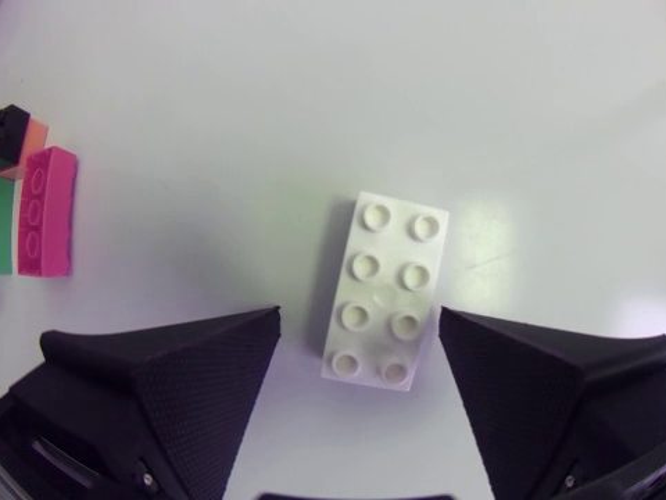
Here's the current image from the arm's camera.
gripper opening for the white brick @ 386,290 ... 3.3 cm.
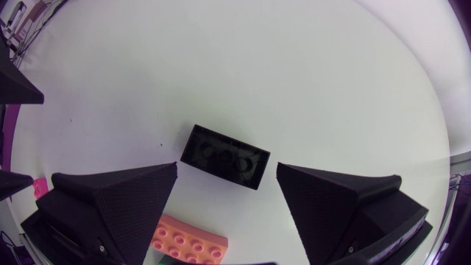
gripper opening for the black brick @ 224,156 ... 3.2 cm.
